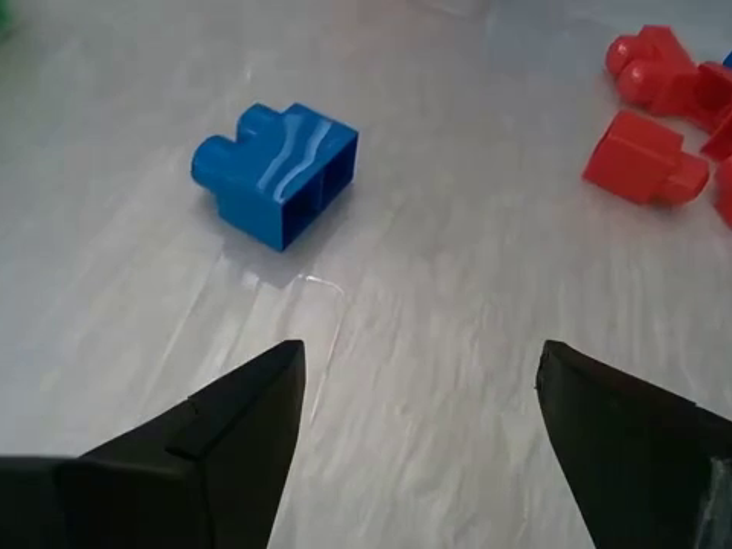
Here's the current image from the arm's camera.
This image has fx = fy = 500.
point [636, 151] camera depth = 26.0 centimeters
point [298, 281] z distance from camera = 21.8 centimeters
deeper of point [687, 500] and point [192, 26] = point [192, 26]
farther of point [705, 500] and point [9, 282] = point [9, 282]
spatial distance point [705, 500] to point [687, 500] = 0.3 centimeters
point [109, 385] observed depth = 17.9 centimeters
